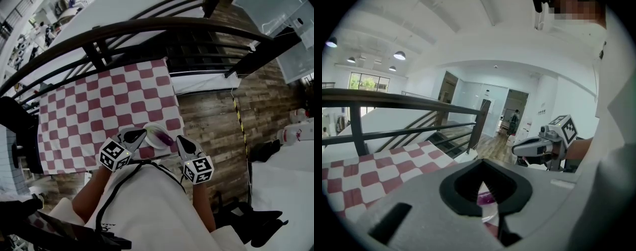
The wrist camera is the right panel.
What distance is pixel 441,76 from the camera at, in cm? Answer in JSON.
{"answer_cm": 268.5}
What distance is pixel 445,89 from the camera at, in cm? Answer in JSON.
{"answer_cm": 476.2}
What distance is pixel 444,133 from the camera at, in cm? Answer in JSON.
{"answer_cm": 235.1}
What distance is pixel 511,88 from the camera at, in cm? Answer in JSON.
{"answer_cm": 294.4}
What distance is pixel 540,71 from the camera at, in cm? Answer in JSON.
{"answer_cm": 108.3}
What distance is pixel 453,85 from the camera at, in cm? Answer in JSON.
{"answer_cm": 469.7}
